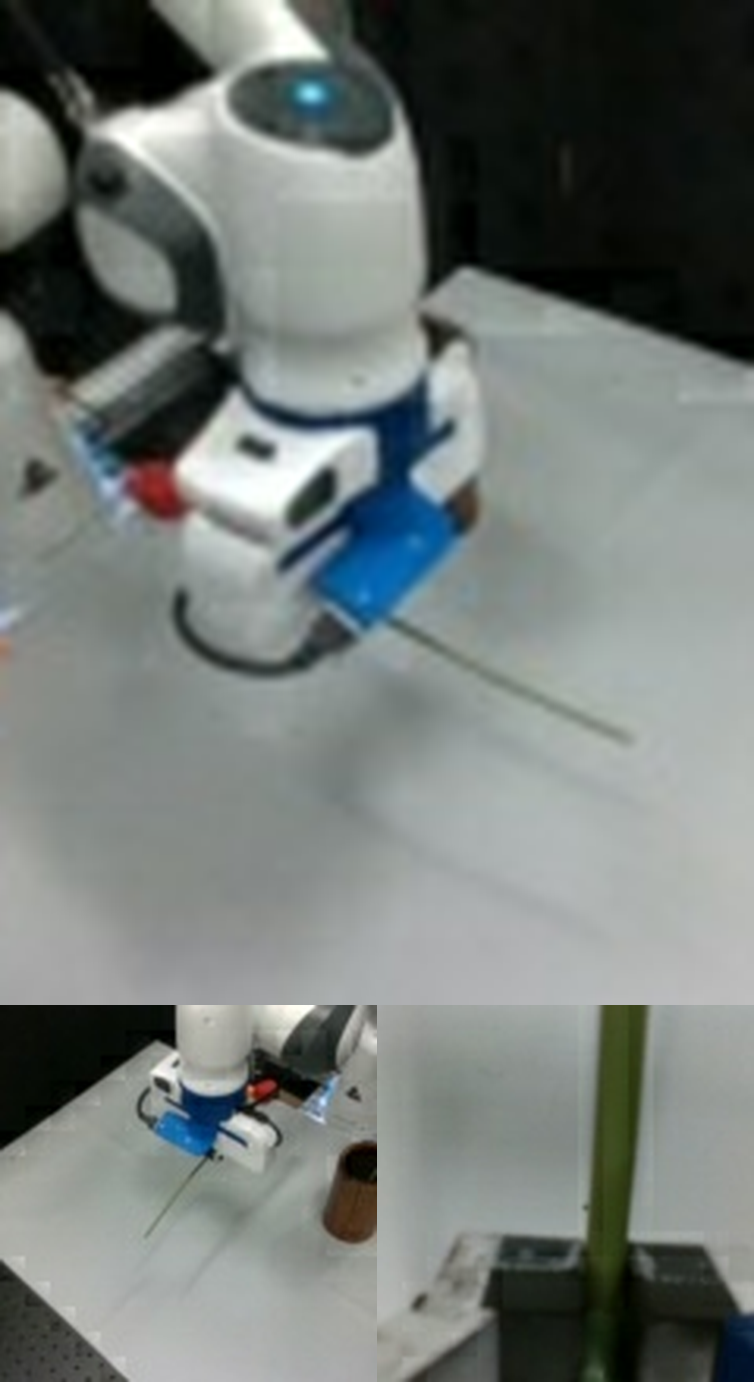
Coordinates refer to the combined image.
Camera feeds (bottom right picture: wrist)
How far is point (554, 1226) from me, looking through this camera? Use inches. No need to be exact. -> 9 in.
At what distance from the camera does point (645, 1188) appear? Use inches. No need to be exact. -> 8 in.
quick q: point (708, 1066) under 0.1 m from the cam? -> No.
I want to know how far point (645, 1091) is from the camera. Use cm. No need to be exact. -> 20 cm.
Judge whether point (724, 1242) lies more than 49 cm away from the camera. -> No.
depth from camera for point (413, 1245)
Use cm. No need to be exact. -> 22 cm.
